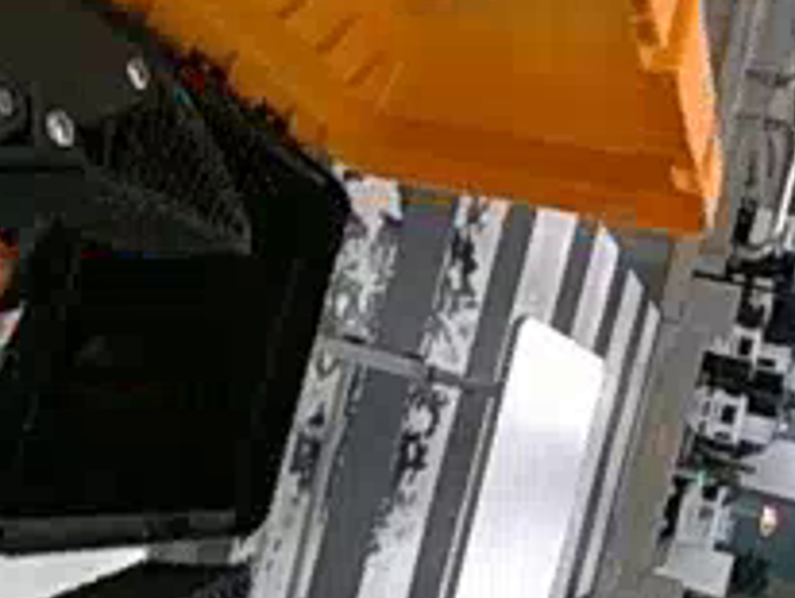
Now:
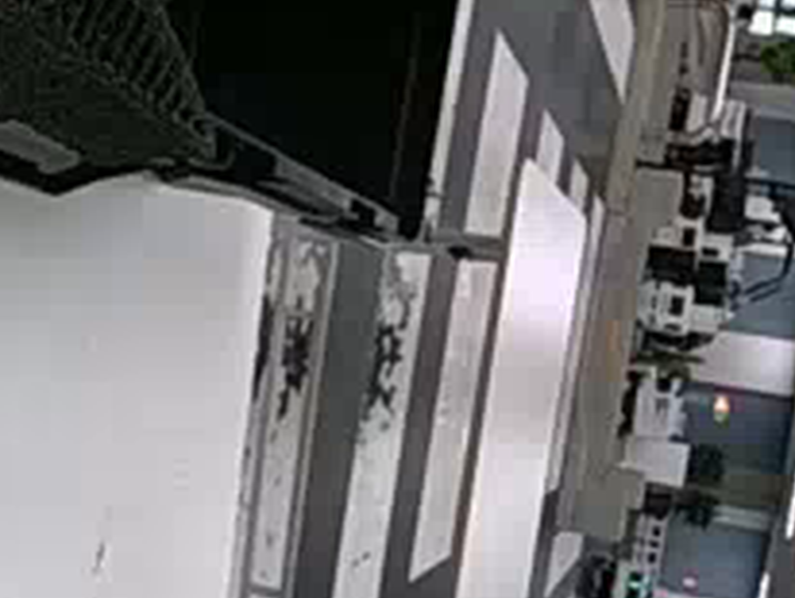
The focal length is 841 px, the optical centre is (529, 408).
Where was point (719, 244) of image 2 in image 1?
[777, 356]
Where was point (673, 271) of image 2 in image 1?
[728, 379]
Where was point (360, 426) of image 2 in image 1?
[375, 532]
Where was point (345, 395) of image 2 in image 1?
[360, 502]
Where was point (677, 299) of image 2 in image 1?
[729, 407]
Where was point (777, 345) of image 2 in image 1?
out of view
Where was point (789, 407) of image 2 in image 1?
out of view
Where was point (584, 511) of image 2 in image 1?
out of view
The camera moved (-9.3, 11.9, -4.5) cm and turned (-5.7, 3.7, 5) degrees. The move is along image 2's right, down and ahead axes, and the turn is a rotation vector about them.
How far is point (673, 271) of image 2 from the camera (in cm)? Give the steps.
Same point in image 1: (728, 379)
Lens distortion: small
Corrected for the turn = (728, 379) rotated by (5.7, -3.7, -5) degrees = (666, 281)
Shift in y = 281 - 271 = 10 px
Pixels from centre = 281 - 408 = -127 px
Depth = (focal length × move down - pixels from centre × move ahead) / shift = (841 × 11.9 - (-127) × (-4.5)) / 10 = (10007.9 - 571.5) / 10 = 9436.4 / 10 = 943.6 cm
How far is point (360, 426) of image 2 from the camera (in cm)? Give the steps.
Same point in image 1: (375, 532)
Lens distortion: small
Corrected for the turn = (375, 532) rotated by (5.7, -3.7, -5) degrees = (328, 464)
Shift in y = 464 - 426 = 38 px
Pixels from centre = 464 - 408 = 56 px
Depth = (focal length × move down - pixels from centre × move ahead) / shift = (841 × 11.9 - 56 × (-4.5)) / 38 = (10007.9 - (-252)) / 38 = 10259.9 / 38 = 270.0 cm
